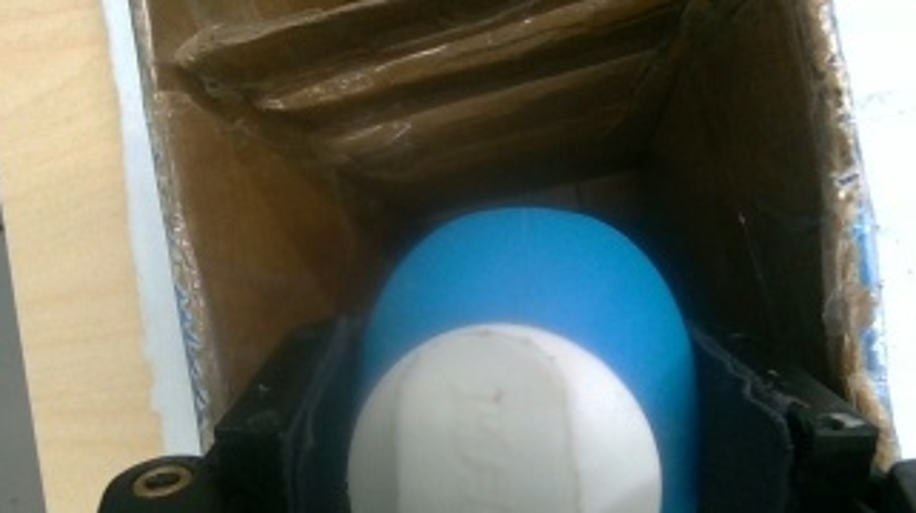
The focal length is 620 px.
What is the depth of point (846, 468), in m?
0.069
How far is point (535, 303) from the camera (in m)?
0.082
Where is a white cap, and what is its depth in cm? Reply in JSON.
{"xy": [506, 457], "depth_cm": 7.0}
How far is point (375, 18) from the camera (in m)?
0.107
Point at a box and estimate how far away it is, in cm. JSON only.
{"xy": [375, 104], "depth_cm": 14.2}
